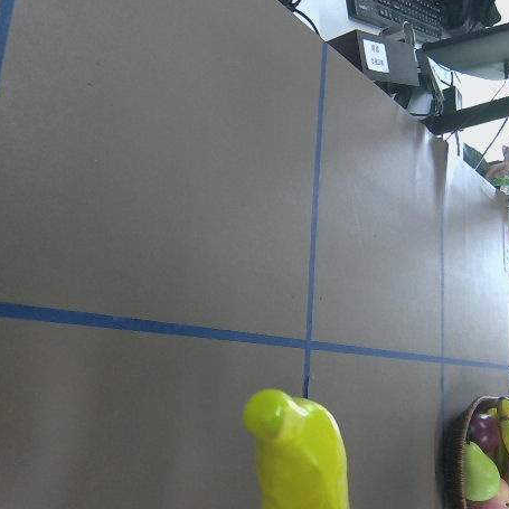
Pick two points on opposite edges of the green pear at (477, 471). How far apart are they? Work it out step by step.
Actual size ≈ 5.2 cm
Opposite edges: (465, 472), (497, 470)
Size in pixels = √((497 − 465)² + (472 − 470)²) = 32 px
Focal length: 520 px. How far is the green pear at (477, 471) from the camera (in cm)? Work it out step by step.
Distance from the camera = focal length × actual size / size in pixels = 520 × 5.2 / 32 = 84.5 cm
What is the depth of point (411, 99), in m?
1.058
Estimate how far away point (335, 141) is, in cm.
68.7
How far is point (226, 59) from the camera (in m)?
0.541
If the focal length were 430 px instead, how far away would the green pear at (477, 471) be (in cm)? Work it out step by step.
Distance from the camera = focal length × actual size / size in pixels = 430 × 5.2 / 32 = 69.9 cm
